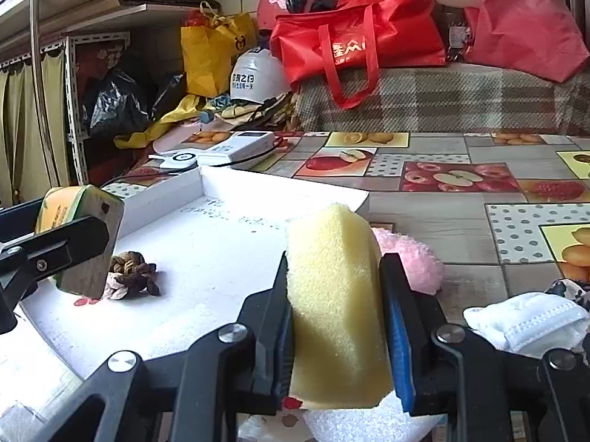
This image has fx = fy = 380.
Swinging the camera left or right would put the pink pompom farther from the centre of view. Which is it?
Left.

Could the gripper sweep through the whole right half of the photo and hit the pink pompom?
Yes.

